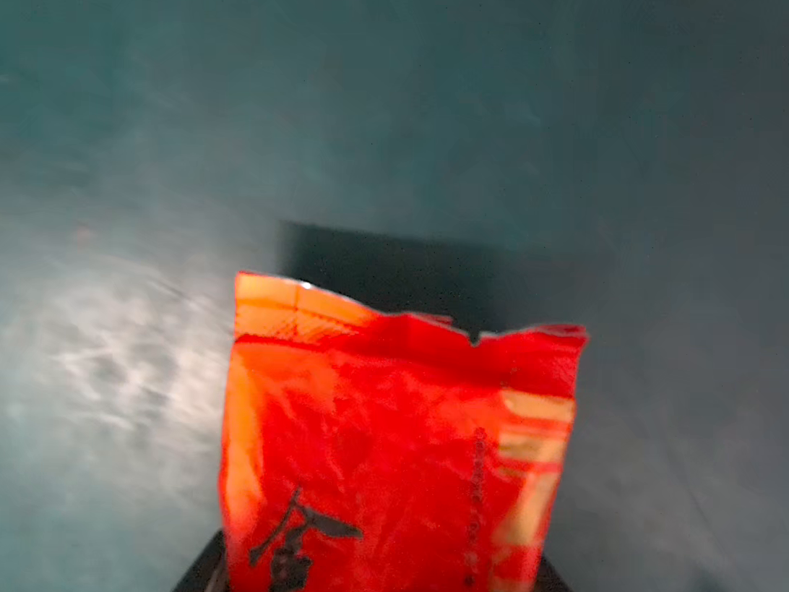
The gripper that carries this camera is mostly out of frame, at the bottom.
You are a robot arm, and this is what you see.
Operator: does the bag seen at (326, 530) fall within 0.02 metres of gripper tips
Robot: no
